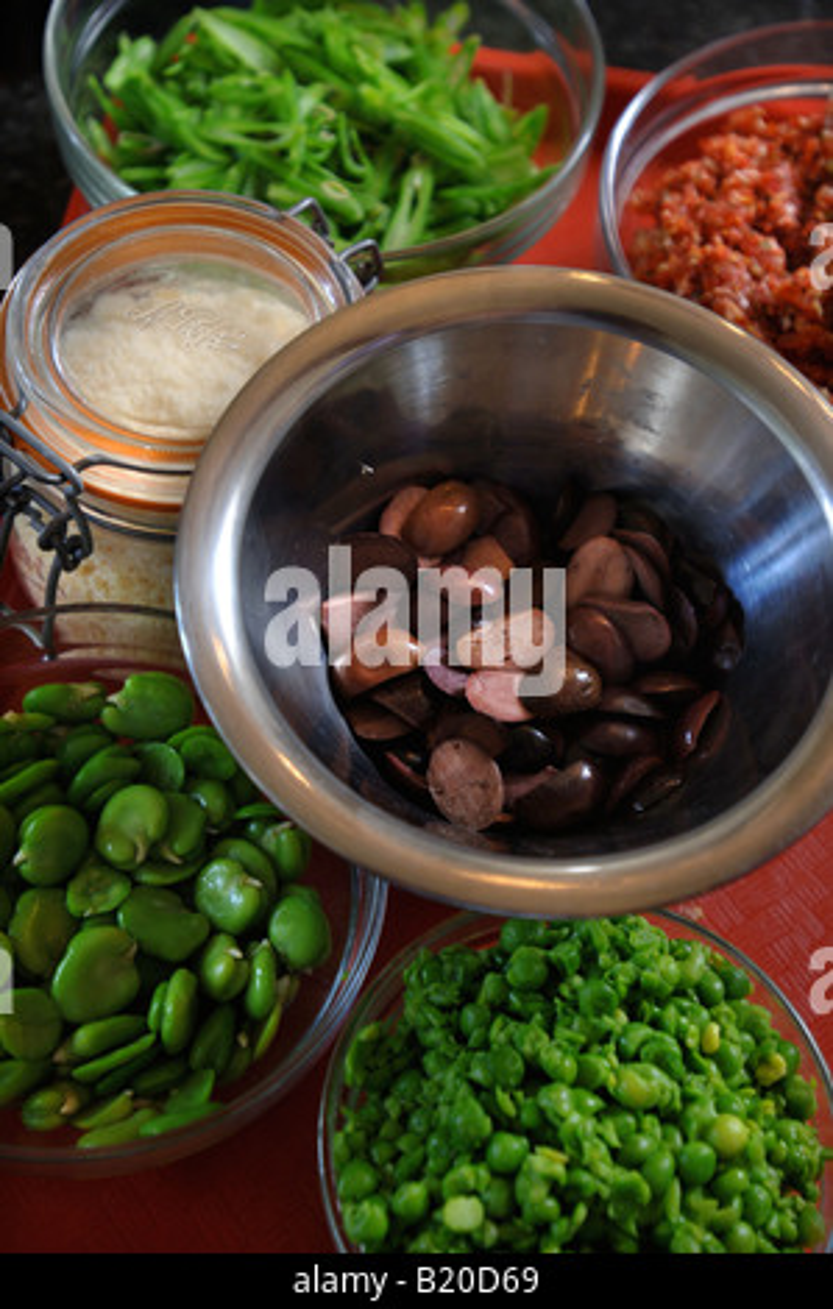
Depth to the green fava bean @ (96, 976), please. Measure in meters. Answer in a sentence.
The green fava bean @ (96, 976) is at a depth of 0.409 m.
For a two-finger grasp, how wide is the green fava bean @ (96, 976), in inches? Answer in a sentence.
A grasp on the green fava bean @ (96, 976) requires a jaw opening of about 0.7 in.
